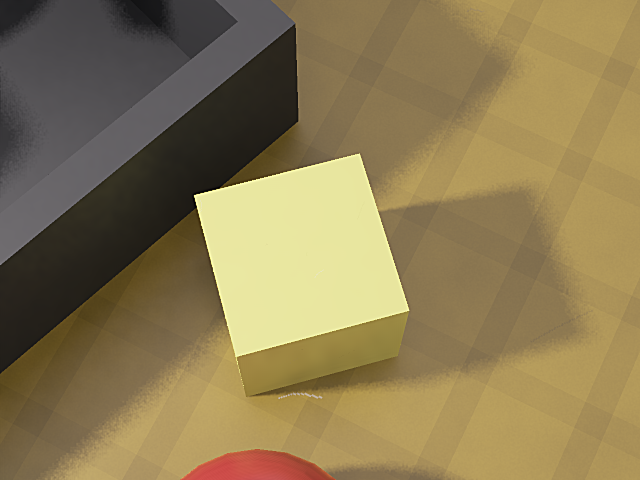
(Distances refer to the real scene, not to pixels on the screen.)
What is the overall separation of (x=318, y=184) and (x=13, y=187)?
0.430ft

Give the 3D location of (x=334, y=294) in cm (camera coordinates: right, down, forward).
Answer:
(0.5, 1.8, 38.5)

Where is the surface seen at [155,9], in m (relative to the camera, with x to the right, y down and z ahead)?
(-0.065, -0.091, 0.467)

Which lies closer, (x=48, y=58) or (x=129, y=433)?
(x=129, y=433)

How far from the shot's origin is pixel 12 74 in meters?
0.474

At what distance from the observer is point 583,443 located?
42.7 centimetres

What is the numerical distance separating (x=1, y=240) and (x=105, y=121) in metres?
0.106

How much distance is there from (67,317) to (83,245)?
47mm

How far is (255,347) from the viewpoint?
1.244 feet

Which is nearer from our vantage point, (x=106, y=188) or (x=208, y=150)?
(x=106, y=188)

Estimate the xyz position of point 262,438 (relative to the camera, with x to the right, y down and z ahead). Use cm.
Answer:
(-2.1, 7.1, 42.7)

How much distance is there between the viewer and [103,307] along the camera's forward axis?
1.456ft

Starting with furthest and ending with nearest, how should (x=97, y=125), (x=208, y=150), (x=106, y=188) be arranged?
(x=97, y=125)
(x=208, y=150)
(x=106, y=188)

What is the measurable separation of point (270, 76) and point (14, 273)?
11.2 cm

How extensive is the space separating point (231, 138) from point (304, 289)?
0.249 feet

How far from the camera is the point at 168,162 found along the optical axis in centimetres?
40.7

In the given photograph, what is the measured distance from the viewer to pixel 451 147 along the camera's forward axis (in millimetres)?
467

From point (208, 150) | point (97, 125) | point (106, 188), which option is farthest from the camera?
point (97, 125)

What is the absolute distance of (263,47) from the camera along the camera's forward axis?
397 mm

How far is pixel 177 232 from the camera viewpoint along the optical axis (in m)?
0.454

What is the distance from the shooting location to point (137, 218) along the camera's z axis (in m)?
0.423

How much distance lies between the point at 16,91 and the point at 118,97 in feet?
0.133

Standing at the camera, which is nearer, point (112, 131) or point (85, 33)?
point (112, 131)
